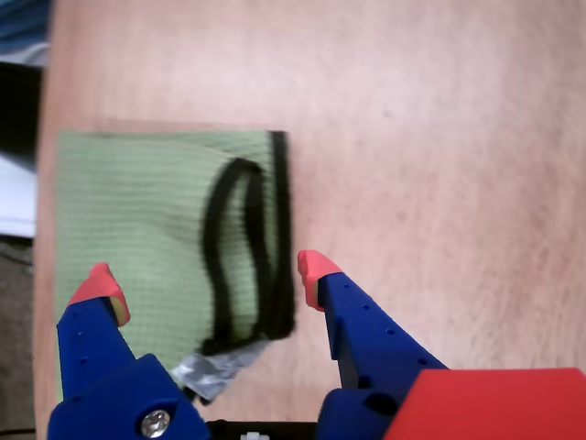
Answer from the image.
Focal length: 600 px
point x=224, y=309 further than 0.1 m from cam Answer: yep
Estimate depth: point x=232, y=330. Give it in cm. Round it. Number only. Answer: 35
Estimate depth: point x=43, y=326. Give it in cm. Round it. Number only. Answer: 35
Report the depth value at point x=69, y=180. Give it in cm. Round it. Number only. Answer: 34
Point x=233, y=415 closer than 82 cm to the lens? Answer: yep
